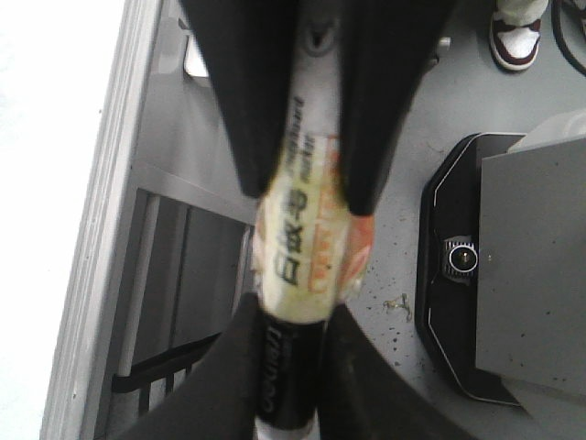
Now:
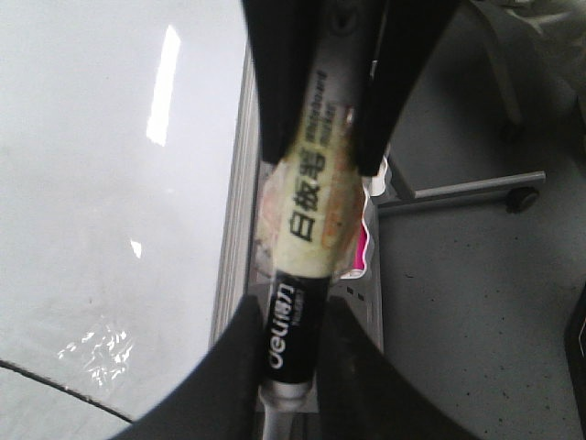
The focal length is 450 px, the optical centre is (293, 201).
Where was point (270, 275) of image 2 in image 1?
moved
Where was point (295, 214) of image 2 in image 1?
moved
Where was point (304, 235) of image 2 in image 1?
moved
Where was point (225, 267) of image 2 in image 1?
[128, 14]
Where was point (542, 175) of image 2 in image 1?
[447, 41]
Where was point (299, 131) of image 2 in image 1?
moved
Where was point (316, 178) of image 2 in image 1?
moved
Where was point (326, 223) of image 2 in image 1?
moved
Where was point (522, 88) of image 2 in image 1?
out of view
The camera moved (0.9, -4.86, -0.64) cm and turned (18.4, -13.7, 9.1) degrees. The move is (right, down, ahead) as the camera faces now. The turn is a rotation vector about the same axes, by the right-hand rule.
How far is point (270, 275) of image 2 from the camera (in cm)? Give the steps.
In image 1: it moved, so can't triangulate
Estimated depth ≈ 10.9 cm
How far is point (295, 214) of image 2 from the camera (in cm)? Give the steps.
In image 1: it moved, so can't triangulate
Estimated depth ≈ 10.3 cm
